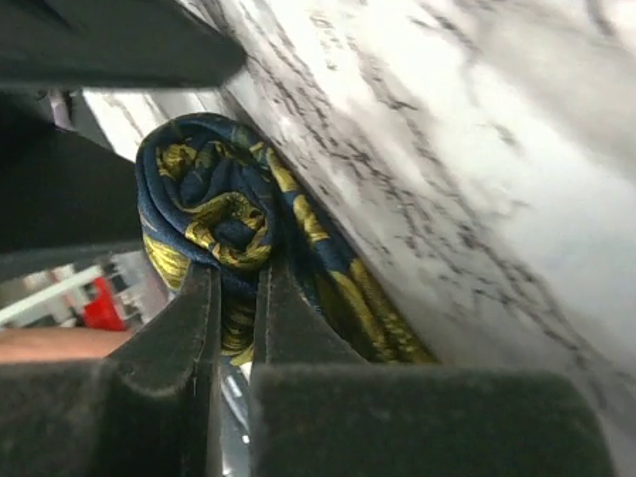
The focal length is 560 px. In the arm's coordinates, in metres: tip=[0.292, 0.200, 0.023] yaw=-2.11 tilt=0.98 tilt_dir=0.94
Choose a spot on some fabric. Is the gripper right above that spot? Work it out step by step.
Fabric: at (221, 204)
Going straight down, the gripper lands at: (302, 235)
Gap right in the picture ≈ -0.009 m
Gap up in the picture ≈ 0.017 m
Picture right, in the arm's axes = (cos(yaw), sin(yaw)) = (cos(-2.11), sin(-2.11)) = (-0.513, -0.858)
Picture up, in the arm's axes = (-sin(yaw), cos(yaw)) = (0.858, -0.513)
Move = gap right × picture right + gap up × picture up = -0.009 × (-0.513, -0.858) + 0.017 × (0.858, -0.513) = (0.019, -0.001) m
New position = tip + move = (0.292, 0.200) + (0.019, -0.001) = (0.311, 0.199) m
Distance to move = √(0.019² + (-0.001)²) = 0.019 m
Lined up (within 0.02 m)? 0.019 < 0.02, so yes
